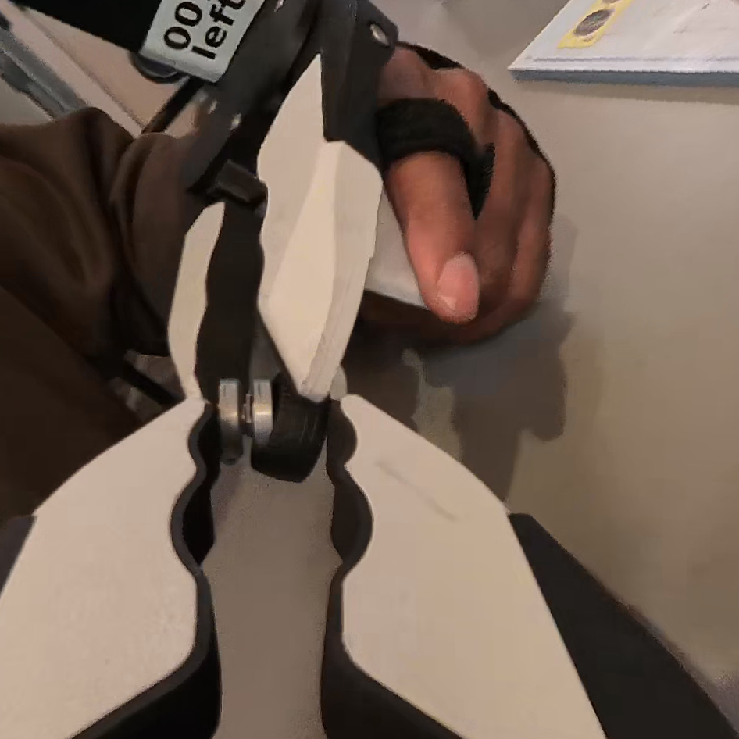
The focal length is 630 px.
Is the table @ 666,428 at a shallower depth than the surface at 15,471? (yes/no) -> Yes
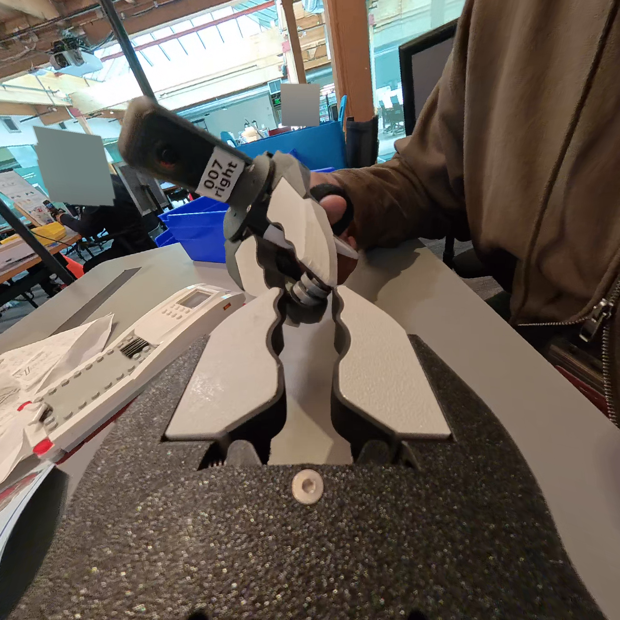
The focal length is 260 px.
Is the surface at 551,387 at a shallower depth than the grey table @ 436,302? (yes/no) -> Yes
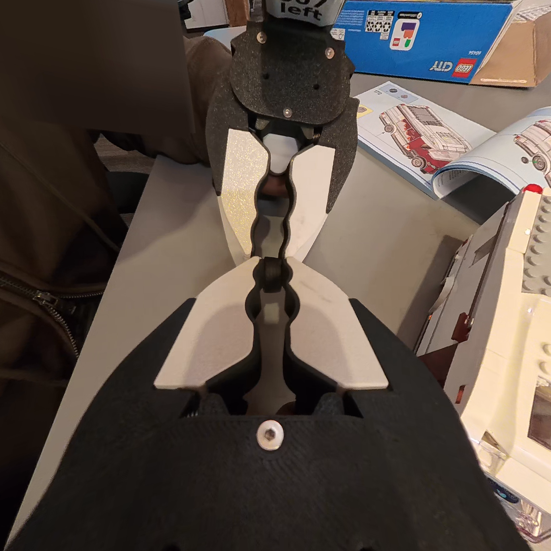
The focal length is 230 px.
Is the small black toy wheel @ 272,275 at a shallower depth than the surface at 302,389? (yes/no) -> No
